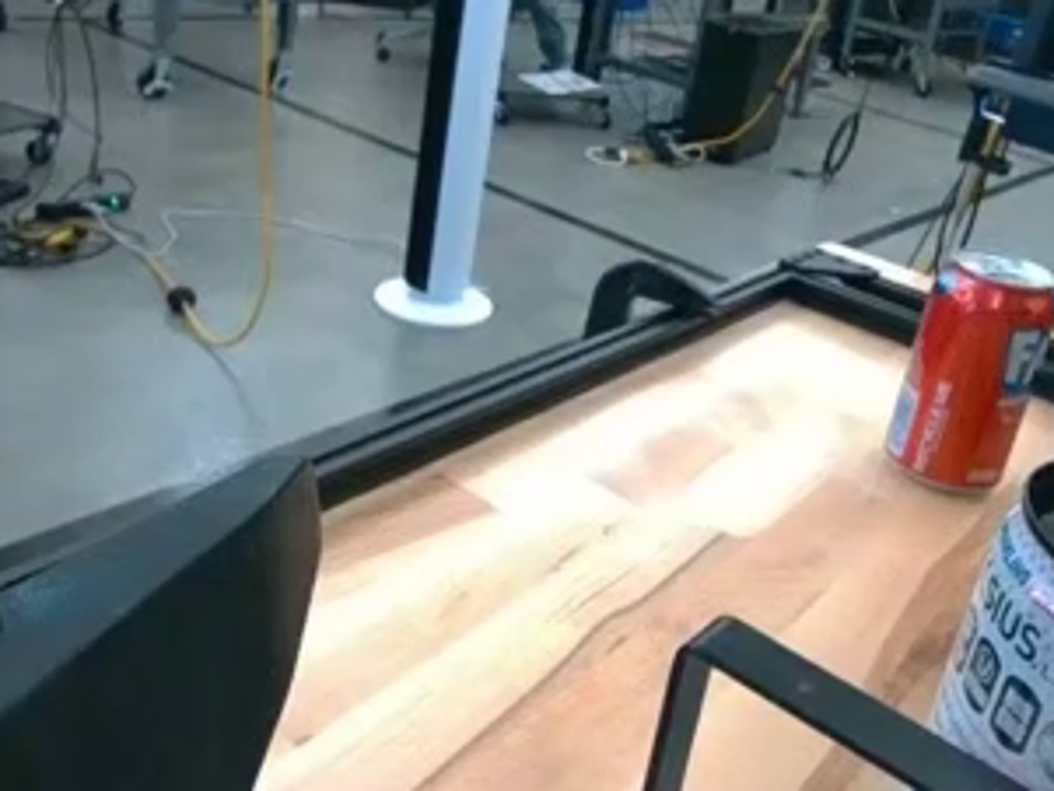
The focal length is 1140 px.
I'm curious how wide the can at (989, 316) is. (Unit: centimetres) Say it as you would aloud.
six centimetres
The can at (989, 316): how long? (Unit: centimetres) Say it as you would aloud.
thirteen centimetres
